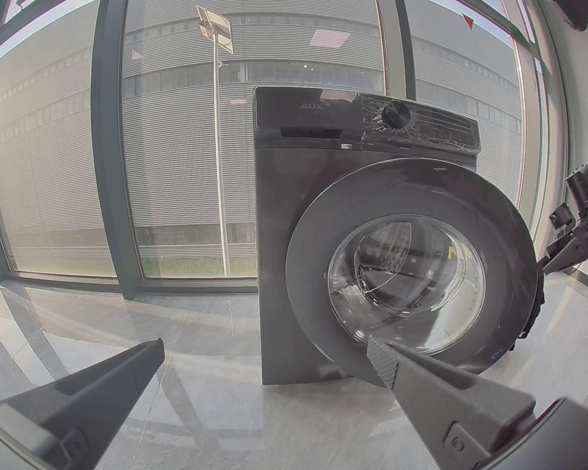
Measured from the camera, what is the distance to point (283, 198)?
1.415 feet

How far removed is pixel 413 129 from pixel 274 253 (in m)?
0.409

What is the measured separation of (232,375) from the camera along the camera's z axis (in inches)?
25.87

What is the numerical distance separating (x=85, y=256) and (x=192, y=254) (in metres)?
0.745

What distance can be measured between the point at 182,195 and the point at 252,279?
600mm

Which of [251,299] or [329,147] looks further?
[251,299]

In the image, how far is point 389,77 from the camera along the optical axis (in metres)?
0.955

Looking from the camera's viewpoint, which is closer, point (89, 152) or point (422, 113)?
point (422, 113)

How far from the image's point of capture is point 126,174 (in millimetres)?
914

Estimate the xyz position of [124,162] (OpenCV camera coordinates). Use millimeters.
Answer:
(-873, -385, 893)

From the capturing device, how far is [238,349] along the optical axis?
2.552ft

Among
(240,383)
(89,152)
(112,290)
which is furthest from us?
(112,290)

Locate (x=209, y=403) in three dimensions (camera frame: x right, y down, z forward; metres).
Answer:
(-0.245, 0.534, 0.540)

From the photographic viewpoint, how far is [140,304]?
0.954 meters

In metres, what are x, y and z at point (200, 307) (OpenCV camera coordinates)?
(-0.467, 0.373, 1.011)

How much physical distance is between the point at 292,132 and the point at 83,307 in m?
1.383

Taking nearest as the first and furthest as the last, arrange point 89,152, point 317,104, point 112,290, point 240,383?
point 317,104
point 240,383
point 89,152
point 112,290

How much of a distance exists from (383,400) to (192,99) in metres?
1.453

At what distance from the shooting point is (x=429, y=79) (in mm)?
978

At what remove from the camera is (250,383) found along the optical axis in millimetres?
636

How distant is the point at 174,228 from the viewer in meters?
1.054

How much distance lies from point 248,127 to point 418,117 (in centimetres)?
77.1

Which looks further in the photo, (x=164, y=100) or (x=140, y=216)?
(x=140, y=216)
